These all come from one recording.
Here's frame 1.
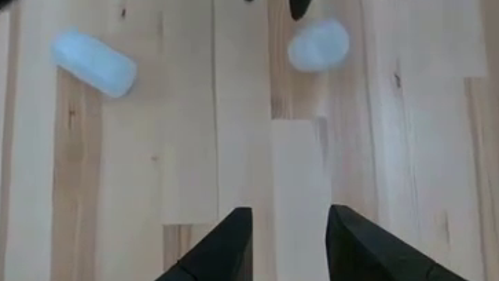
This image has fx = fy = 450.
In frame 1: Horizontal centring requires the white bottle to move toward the right.
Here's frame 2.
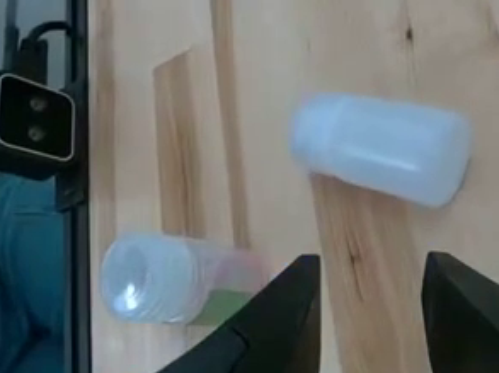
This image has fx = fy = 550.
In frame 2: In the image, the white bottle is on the right.
